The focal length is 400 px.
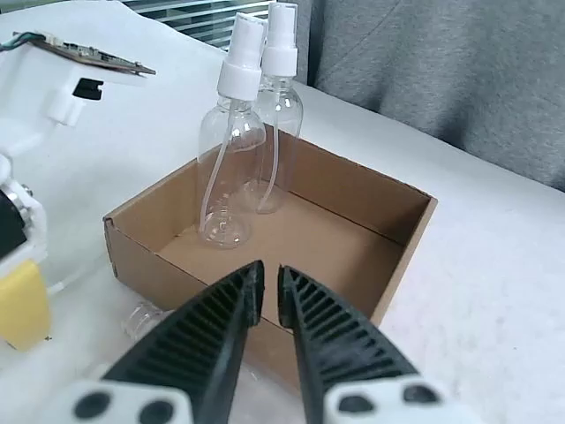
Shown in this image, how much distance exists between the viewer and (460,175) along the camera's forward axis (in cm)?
40.9

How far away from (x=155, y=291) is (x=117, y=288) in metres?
0.031

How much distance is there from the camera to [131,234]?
0.800 ft

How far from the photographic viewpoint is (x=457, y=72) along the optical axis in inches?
16.54

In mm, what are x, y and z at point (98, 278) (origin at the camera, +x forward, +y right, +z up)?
(250, -120, -42)

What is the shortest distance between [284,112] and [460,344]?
0.191 m

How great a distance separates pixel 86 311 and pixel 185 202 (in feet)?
0.309

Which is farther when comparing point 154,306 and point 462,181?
point 462,181

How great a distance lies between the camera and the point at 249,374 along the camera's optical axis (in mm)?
217

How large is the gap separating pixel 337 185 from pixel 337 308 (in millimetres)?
218

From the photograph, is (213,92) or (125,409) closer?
(125,409)

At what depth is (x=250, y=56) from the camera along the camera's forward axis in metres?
0.220

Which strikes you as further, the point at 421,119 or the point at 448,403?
the point at 421,119

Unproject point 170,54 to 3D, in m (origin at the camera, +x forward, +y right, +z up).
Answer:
(0.546, -0.163, 0.216)

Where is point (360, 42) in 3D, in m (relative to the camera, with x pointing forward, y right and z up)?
(0.472, 0.083, 0.200)

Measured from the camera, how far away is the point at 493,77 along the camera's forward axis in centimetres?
40.1

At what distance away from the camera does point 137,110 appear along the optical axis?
42.0 centimetres

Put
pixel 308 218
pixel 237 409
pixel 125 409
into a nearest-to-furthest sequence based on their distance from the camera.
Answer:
pixel 125 409 → pixel 237 409 → pixel 308 218

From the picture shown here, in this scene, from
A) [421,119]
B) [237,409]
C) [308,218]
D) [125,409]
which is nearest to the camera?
[125,409]

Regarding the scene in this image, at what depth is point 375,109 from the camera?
50.9cm

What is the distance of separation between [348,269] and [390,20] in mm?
297

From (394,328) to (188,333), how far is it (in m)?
0.183

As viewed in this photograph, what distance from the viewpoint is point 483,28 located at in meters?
0.382
